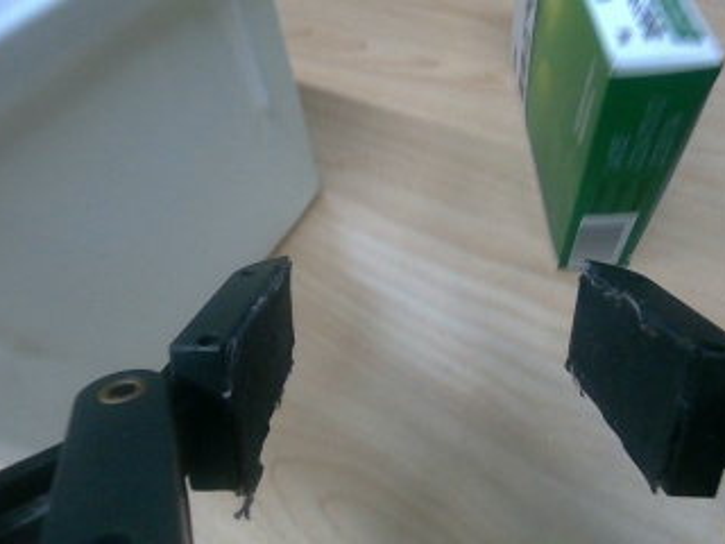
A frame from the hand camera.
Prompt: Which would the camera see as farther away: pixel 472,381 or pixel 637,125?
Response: pixel 472,381

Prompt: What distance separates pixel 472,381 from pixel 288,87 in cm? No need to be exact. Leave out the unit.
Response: 13

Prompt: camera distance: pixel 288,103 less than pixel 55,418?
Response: no

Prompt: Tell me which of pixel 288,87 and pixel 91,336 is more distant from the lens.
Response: pixel 288,87

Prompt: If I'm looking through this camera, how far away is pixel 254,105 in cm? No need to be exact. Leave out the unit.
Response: 17

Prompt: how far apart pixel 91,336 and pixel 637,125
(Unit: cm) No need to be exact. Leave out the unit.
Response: 17

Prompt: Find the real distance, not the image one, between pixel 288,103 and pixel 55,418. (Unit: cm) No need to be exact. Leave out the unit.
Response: 13

